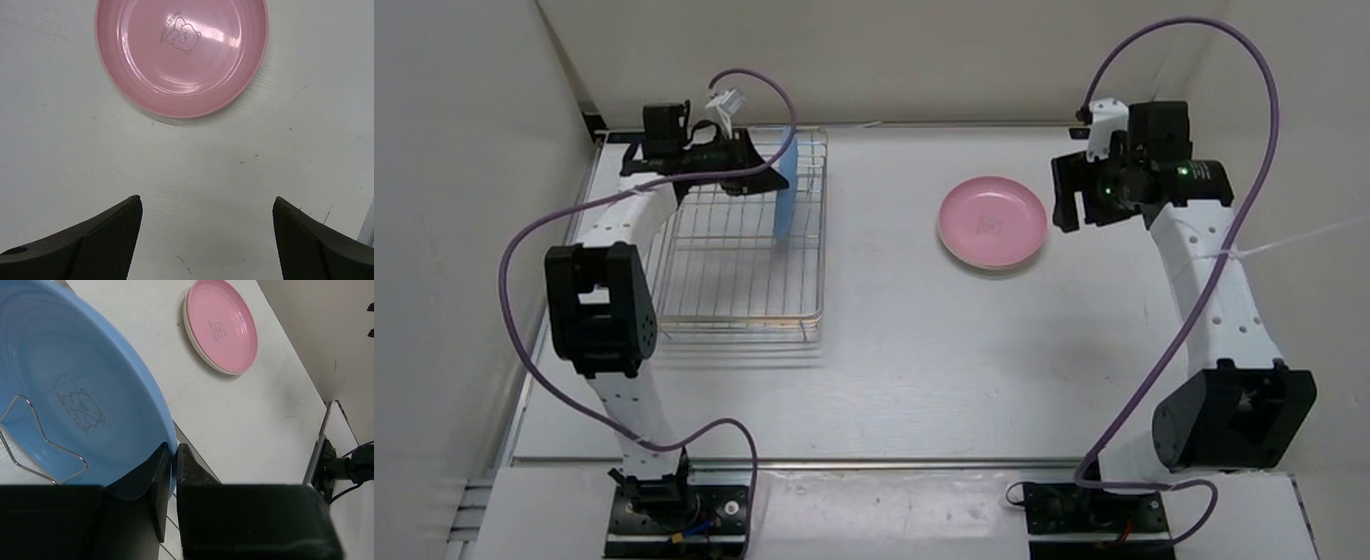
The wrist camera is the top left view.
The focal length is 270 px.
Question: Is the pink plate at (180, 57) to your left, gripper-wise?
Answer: Yes.

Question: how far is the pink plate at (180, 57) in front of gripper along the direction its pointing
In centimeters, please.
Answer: 24.9

